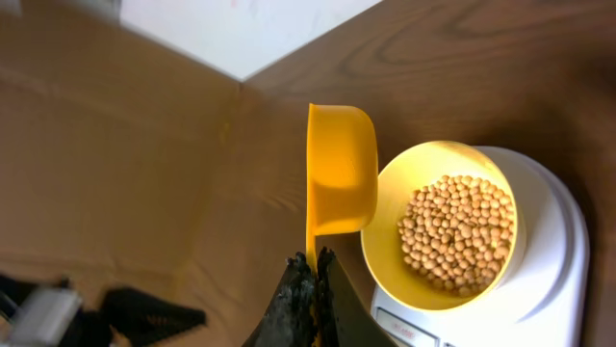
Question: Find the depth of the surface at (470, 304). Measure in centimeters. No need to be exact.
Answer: 18 centimeters.

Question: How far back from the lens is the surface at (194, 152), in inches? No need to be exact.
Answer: 35 inches.

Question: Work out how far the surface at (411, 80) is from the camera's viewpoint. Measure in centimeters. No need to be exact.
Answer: 38 centimeters.

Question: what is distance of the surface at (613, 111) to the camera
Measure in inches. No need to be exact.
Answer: 9 inches.

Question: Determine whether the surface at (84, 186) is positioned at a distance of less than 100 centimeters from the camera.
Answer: Yep.

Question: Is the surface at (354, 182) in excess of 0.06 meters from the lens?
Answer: Yep.

